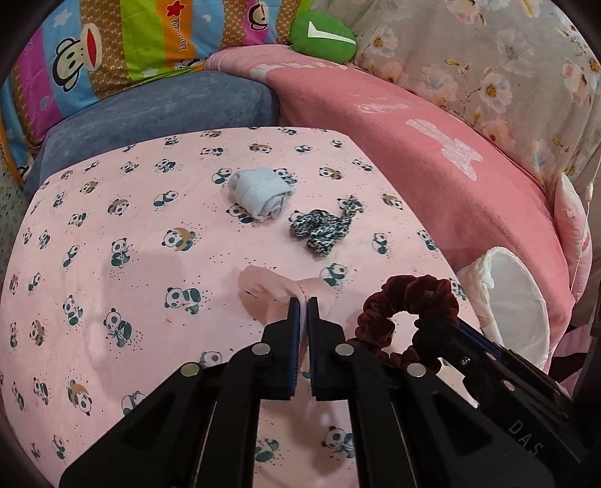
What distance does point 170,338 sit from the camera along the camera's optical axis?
15.8 cm

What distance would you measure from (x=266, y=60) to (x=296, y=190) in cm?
67.9

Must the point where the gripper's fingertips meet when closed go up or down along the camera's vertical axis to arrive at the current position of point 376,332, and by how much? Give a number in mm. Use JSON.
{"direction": "down", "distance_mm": 24}

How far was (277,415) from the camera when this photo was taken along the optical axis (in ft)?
0.47

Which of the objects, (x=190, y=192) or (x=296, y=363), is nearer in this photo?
(x=296, y=363)

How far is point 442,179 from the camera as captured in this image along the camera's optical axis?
0.40 m

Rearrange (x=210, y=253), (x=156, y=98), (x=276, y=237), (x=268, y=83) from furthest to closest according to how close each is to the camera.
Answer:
(x=268, y=83), (x=156, y=98), (x=276, y=237), (x=210, y=253)

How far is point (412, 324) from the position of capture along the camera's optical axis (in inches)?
8.35

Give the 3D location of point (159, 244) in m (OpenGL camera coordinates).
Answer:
(-0.150, 0.001, -0.203)

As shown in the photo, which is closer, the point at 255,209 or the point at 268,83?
the point at 255,209

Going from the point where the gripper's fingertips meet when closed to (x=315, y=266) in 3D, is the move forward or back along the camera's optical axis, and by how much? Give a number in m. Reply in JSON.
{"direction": "forward", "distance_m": 0.099}

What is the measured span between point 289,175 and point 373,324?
0.750ft

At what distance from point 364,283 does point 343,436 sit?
0.15m

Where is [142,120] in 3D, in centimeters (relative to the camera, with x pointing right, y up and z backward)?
(-37.0, 28.4, -36.7)

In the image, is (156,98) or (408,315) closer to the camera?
(408,315)

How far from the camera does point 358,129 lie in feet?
1.53

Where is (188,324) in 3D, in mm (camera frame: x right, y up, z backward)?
(-99, -66, -169)

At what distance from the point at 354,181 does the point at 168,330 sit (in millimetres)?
305

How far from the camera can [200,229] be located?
22.4cm

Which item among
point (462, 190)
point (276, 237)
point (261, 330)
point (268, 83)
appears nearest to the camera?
point (261, 330)

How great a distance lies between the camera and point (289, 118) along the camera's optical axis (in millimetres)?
611

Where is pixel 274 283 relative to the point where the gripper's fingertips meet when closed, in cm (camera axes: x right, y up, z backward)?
(-1.8, 1.3, -0.1)

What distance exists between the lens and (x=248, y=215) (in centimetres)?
24.8

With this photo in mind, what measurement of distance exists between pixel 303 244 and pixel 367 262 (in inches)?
2.85

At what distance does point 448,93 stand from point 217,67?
97.8cm

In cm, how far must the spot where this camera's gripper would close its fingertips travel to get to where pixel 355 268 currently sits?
12.1

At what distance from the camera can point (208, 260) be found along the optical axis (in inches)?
8.17
